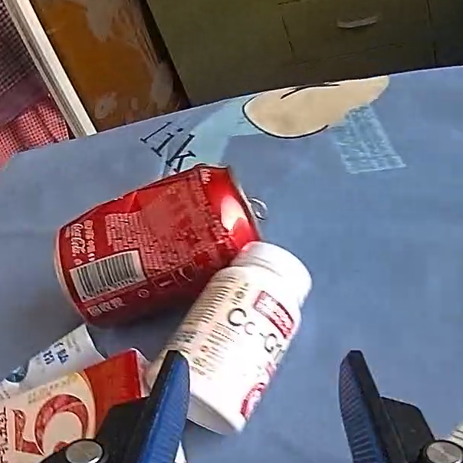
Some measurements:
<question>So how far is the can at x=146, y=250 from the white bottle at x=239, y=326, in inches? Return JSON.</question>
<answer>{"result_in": 3.1}</answer>
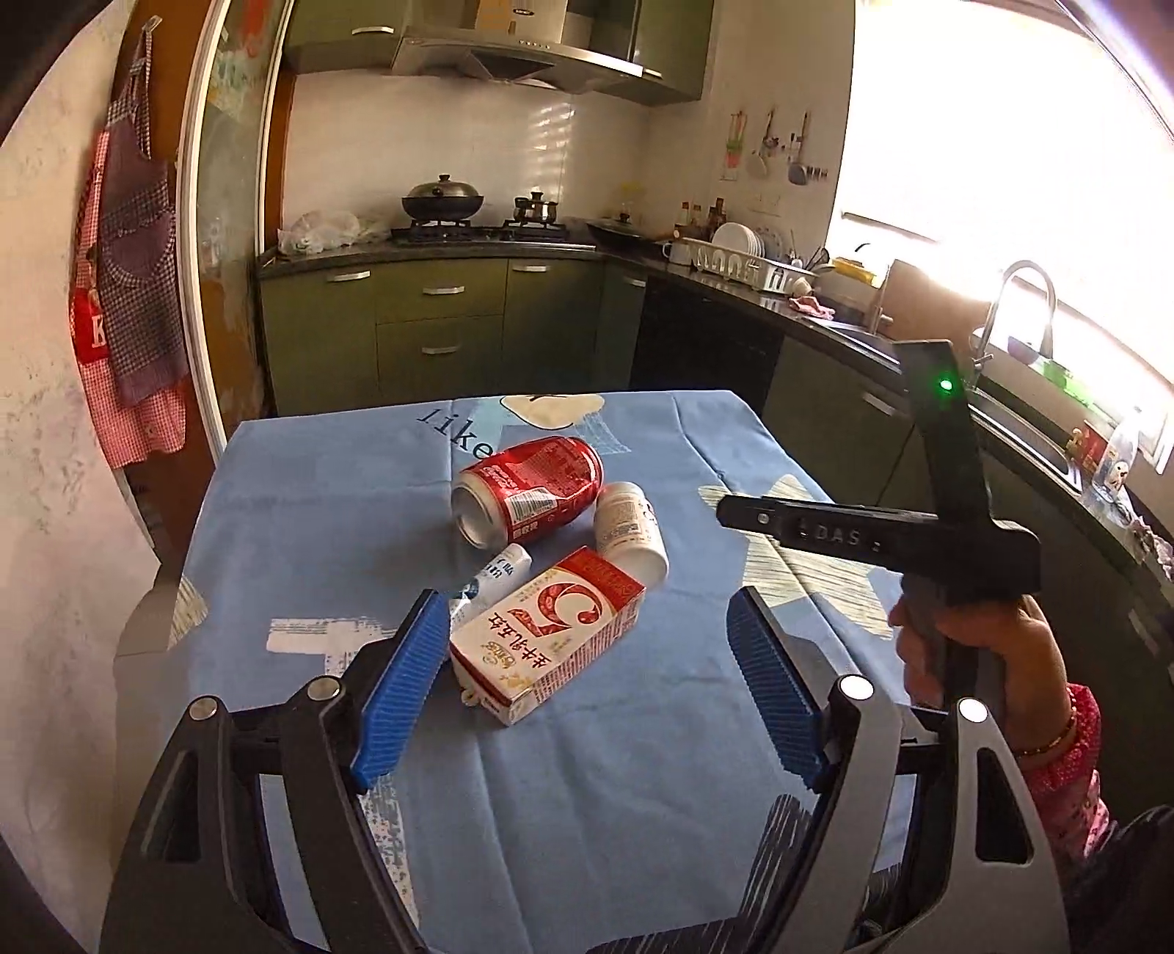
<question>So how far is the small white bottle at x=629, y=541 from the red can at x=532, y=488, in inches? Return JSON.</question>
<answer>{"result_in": 3.1}</answer>
